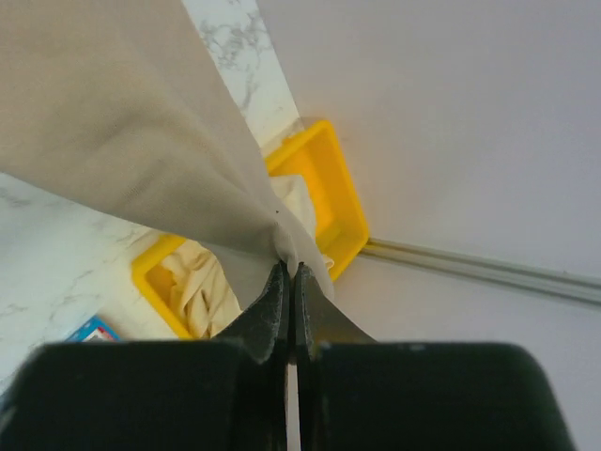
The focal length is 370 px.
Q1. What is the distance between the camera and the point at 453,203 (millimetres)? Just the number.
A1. 521

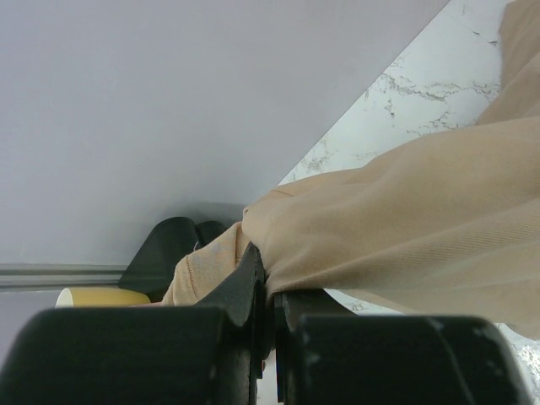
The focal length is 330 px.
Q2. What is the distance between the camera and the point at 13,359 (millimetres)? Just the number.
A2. 31

